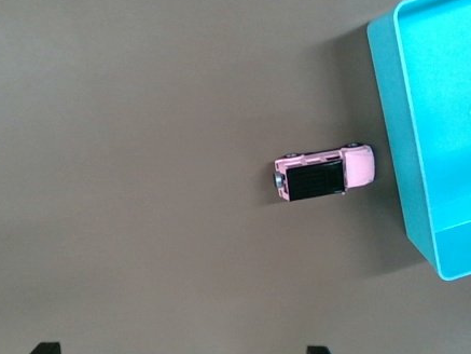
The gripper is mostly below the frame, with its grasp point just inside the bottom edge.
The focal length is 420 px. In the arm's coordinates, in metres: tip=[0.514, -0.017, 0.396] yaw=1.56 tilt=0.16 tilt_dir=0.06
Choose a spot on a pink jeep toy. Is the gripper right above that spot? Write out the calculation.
Pink jeep toy: at (318, 173)
Spot straight below the gripper: (199, 164)
Gap right in the image ~ 0.148 m
Gap up in the image ~ -0.005 m
Image right, in the arm's axes = (cos(yaw), sin(yaw)) = (cos(1.56), sin(1.56)) = (0.011, 1.000)
Image up, in the arm's axes = (-sin(yaw), cos(yaw)) = (-1.000, 0.011)
Move = gap right * image right + gap up * image up = 0.148 * (0.011, 1.000) + (-0.005) * (-1.000, 0.011) = (0.007, 0.148) m
New position = tip + move = (0.514, -0.017) + (0.007, 0.148) = (0.521, 0.131) m
Length of the move = sqrt(0.007**2 + 0.148**2) = 0.148 m
Lined up (within 0.02 m)? 0.148 >= 0.02, so no
